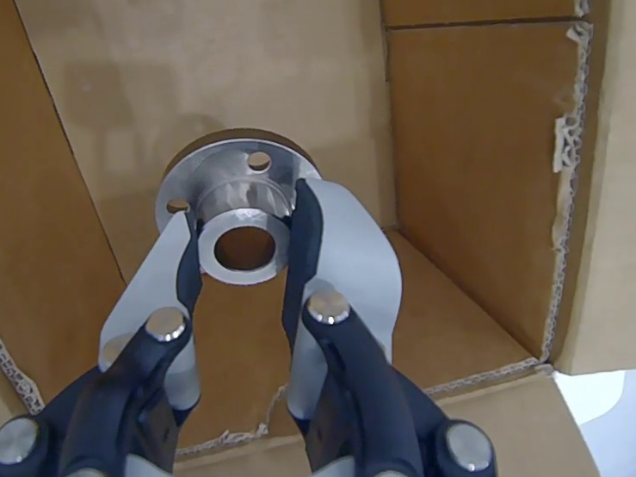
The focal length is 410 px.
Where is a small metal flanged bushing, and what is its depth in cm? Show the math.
Position in the image: (237, 178)
Edge pixels: (165, 177), (285, 221)
Size in pixels = √((285 - 165)² + (221 - 177)²) = 128 px
True size ≈ 4.2 cm
Depth = focal length · true size / size in pixels = 410 · 4.2 / 128 = 13.5 cm
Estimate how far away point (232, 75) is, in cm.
26.2
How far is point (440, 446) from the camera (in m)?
0.067
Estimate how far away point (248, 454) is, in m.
0.185
